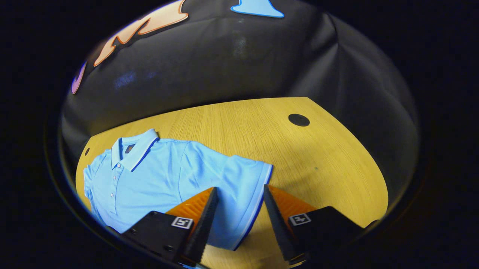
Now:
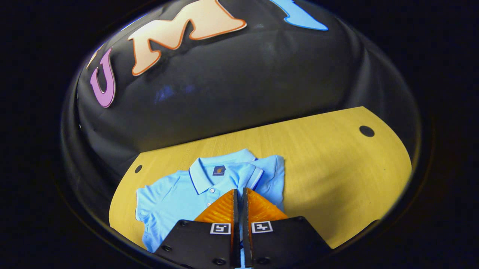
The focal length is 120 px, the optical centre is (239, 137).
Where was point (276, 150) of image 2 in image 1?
[183, 131]
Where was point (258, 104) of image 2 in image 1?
[177, 87]
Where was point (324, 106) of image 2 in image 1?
[254, 91]
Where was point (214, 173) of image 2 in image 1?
[126, 151]
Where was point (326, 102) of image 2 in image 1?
[258, 87]
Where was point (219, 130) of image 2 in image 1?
[145, 113]
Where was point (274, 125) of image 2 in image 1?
[192, 108]
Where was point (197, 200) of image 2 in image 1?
[111, 174]
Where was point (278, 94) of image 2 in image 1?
[196, 77]
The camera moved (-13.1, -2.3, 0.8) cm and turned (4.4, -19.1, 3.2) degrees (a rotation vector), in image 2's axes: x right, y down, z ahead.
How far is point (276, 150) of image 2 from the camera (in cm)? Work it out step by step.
In image 1: (183, 131)
Lens distortion: too large to triangulate
Estimated depth: about 26.3 cm
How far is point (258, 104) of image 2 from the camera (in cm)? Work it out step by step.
In image 1: (177, 87)
Lens distortion: too large to triangulate
Estimated depth: about 31.0 cm
